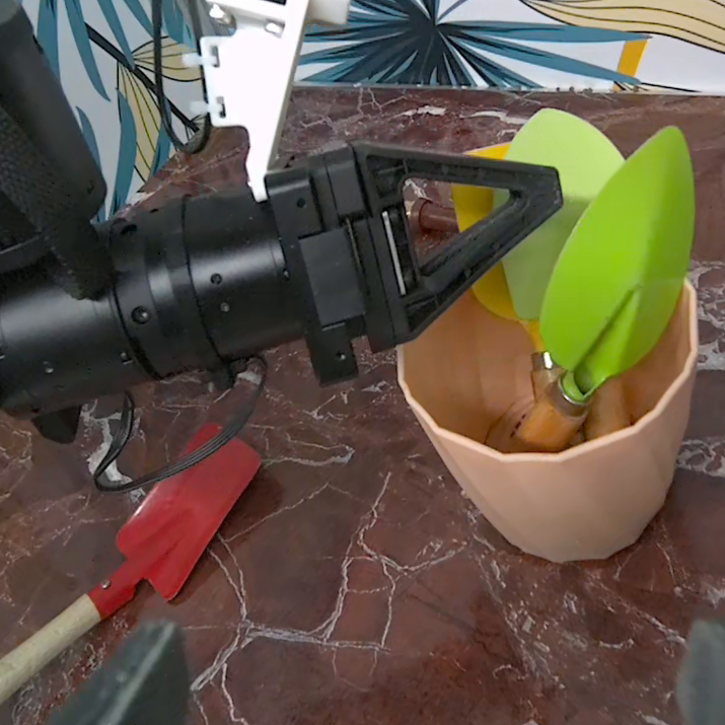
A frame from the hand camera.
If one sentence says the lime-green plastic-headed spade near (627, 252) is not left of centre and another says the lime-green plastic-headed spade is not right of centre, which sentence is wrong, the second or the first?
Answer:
The second.
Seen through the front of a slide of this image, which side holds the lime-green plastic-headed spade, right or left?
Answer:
Right.
